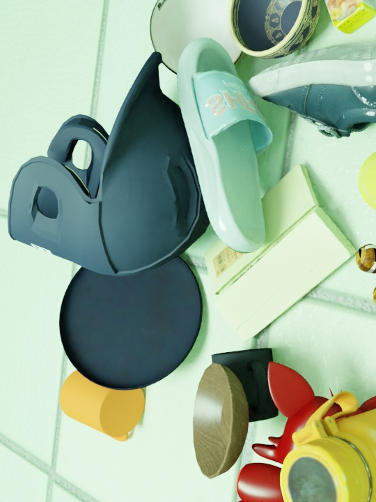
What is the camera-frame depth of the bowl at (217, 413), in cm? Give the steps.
Opposite edges: (219, 363), (219, 475)
Real size parallel to the image plane ~ 11.8 cm
Apparent size = 475 - 363 = 112 px
Focal length ~ 640 px
Distance from the camera = focal length * real size / apparent size = 640 * 11.8 / 112 = 67.4 cm
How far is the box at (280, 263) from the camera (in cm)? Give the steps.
Opposite edges: (217, 309), (328, 215)
Real size parallel to the image plane ~ 17.0 cm
Apparent size = sqrt((328 - 217)**2 + (309 - 215)**2) = 145 px
Distance from the camera = focal length * real size / apparent size = 640 * 17.0 / 145 = 75.0 cm
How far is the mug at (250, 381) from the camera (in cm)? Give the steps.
Opposite edges: (242, 350), (252, 421)
Real size parallel to the image plane ~ 8.2 cm
Apparent size = sqrt((252 - 242)**2 + (421 - 350)**2) = 72 px
Distance from the camera = focal length * real size / apparent size = 640 * 8.2 / 72 = 72.9 cm
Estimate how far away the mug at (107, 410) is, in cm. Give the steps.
Opposite edges: (59, 393), (142, 416)
Real size parallel to the image plane ~ 12.4 cm
Apparent size = sqrt((142 - 59)**2 + (416 - 393)**2) = 86 px
Distance from the camera = focal length * real size / apparent size = 640 * 12.4 / 86 = 92.3 cm
